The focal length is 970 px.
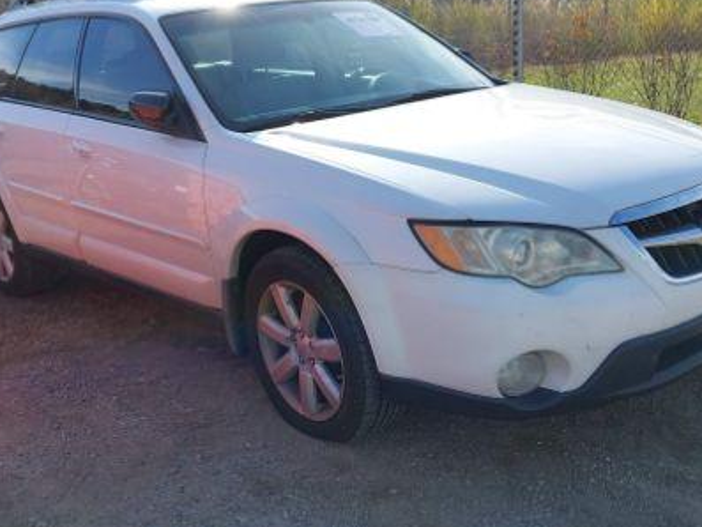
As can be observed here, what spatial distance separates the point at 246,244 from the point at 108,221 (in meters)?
1.07

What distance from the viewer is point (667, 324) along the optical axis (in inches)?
124

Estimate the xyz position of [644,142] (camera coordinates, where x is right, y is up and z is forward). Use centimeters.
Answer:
(109, 45, 362)

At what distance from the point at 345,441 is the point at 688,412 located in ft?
4.43

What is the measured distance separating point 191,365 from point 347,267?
1638mm

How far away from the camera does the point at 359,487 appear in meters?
3.46

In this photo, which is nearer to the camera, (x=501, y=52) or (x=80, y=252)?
(x=80, y=252)

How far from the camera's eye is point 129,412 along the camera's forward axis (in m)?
4.22

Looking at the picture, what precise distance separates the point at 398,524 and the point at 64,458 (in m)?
1.46

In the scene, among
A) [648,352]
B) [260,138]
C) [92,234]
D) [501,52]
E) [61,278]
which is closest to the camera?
[648,352]

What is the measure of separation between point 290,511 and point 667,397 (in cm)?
162

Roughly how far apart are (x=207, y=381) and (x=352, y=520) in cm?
143

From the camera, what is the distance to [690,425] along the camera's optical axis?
370 centimetres

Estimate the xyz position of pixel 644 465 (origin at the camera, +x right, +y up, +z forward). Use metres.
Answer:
(1.05, -0.72, 3.45)

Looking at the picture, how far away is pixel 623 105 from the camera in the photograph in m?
4.40

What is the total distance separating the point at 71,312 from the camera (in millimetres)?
5674

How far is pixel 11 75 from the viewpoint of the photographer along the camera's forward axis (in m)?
5.52

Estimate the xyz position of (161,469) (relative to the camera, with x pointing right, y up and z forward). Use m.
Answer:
(-0.73, -0.79, 3.70)

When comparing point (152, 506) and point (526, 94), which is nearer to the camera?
point (152, 506)

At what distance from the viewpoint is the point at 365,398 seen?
345cm

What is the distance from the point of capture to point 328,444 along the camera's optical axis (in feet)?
12.3

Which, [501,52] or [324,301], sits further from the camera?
[501,52]

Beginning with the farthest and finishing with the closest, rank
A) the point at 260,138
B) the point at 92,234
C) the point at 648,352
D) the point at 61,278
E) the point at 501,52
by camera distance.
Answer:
the point at 501,52 > the point at 61,278 > the point at 92,234 > the point at 260,138 > the point at 648,352
